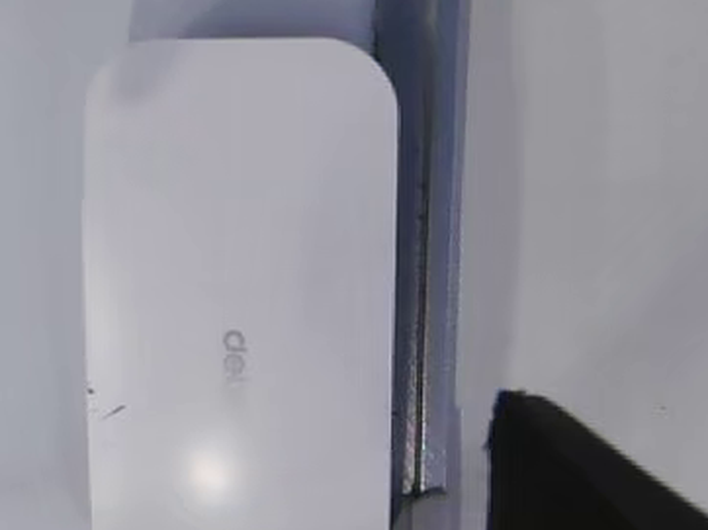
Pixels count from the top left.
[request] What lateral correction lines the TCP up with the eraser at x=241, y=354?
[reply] 0.8 cm right to line up with the eraser at x=241, y=354.
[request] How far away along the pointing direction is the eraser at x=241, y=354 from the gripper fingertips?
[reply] 6.0 cm or so.
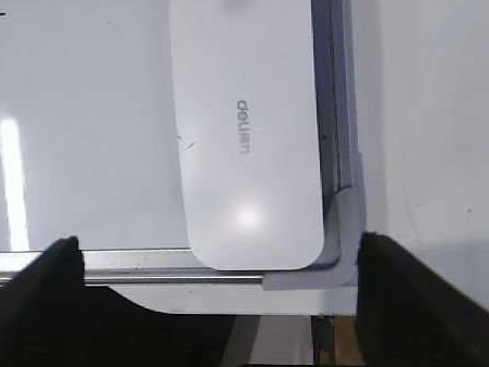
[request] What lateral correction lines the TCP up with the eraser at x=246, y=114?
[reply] 1.4 cm right to line up with the eraser at x=246, y=114.
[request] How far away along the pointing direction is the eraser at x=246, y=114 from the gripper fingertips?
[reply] 10.9 cm or so.
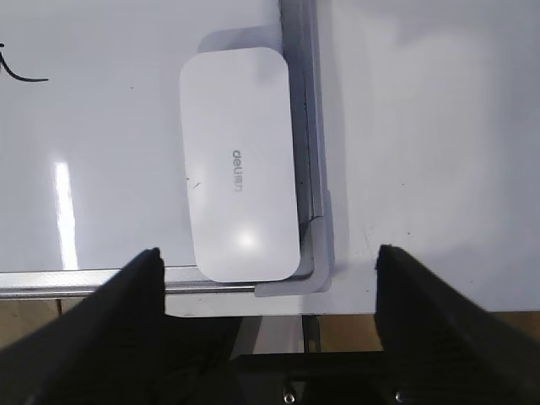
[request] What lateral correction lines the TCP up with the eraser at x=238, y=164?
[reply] 1.4 cm left to line up with the eraser at x=238, y=164.
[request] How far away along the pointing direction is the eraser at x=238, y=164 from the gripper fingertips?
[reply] 10.9 cm or so.
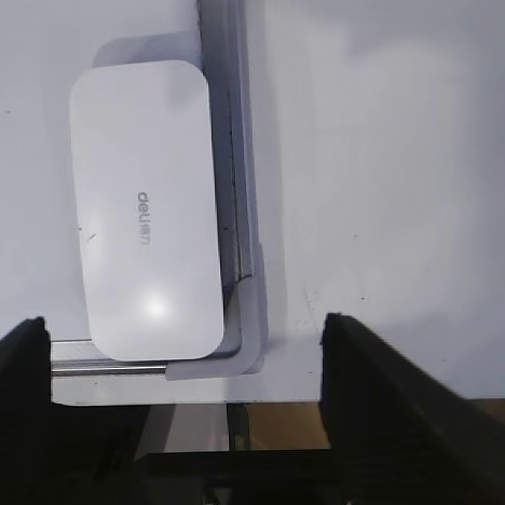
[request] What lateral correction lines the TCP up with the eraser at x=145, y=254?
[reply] 1.4 cm left to line up with the eraser at x=145, y=254.
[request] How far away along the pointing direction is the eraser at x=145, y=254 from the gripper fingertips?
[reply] 10.3 cm or so.
